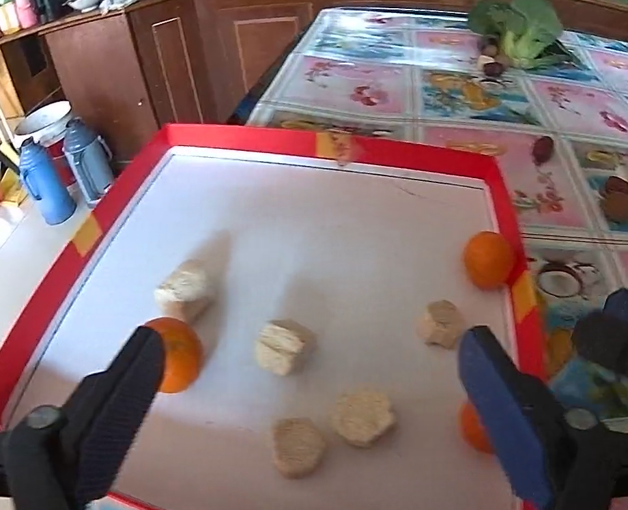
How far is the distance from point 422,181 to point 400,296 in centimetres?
11.1

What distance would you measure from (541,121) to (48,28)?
5.193ft

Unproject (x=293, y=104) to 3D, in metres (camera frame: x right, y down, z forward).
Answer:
(-0.020, -0.145, 0.390)

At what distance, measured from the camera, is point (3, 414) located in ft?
0.538

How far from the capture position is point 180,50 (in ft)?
4.306

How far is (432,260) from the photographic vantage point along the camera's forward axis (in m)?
0.247

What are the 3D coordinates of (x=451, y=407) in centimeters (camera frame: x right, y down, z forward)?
(6.4, 7.2, 18.2)

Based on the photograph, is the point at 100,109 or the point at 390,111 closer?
the point at 390,111

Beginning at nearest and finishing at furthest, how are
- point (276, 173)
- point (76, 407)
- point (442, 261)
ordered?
point (76, 407) → point (442, 261) → point (276, 173)

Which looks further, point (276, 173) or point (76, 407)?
point (276, 173)

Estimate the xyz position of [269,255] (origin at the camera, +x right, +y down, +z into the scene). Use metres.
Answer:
(-0.026, 0.000, 0.249)

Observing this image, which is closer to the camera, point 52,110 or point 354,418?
point 354,418

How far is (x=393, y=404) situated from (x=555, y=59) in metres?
0.500

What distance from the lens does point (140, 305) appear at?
0.223 m

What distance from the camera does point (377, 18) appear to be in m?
0.607

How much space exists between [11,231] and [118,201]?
170.5cm

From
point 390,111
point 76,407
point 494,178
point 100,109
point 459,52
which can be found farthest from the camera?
point 100,109

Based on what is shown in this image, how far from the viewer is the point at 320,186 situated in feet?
0.970

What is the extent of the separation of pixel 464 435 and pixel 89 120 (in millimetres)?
1736

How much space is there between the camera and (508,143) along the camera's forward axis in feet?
1.115

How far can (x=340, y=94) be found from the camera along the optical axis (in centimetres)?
41.1

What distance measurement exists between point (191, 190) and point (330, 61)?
282 millimetres

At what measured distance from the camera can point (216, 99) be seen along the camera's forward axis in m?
1.512
